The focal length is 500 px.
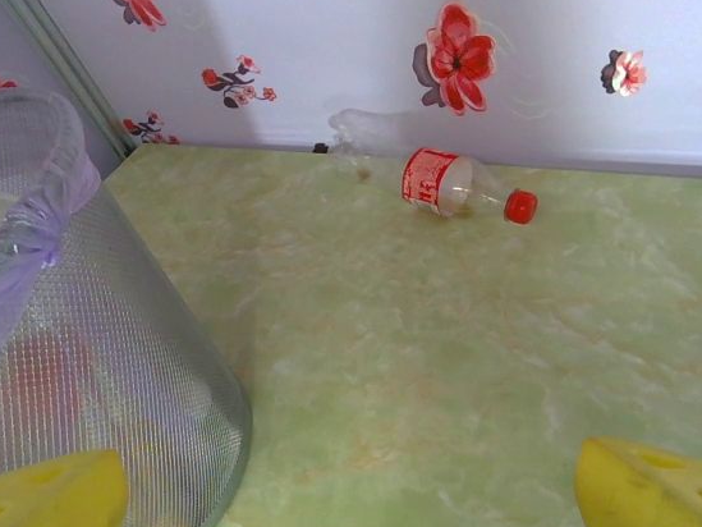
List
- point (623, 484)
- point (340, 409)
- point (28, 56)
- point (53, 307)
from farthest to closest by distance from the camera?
point (28, 56), point (340, 409), point (53, 307), point (623, 484)

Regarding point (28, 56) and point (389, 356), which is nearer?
point (389, 356)

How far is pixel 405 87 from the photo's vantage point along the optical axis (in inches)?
22.41

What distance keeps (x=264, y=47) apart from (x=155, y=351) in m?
0.449

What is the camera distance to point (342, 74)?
593 millimetres

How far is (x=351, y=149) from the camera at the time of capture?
0.661 metres

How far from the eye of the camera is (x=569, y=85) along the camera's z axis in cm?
49.2

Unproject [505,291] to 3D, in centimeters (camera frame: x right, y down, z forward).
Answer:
(13.9, 2.5, 45.2)

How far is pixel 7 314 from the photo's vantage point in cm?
19.6

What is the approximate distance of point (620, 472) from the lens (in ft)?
0.259

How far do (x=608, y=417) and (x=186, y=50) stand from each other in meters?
0.645

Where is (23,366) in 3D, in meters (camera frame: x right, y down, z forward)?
(-0.144, 0.045, 0.214)

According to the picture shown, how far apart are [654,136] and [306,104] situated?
397mm

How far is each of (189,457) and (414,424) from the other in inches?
6.68

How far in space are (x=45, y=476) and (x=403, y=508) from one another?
0.318 meters

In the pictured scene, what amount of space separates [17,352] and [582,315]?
15.55 inches

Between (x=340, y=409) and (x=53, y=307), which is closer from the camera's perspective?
(x=53, y=307)

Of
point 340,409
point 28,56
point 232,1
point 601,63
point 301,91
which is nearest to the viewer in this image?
point 340,409

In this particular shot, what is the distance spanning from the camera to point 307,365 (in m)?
0.452

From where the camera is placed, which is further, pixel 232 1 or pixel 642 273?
pixel 232 1

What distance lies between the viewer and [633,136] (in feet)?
1.646

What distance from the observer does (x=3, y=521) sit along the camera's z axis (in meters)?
0.064

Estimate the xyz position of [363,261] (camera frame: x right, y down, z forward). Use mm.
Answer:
(13, -2, 522)
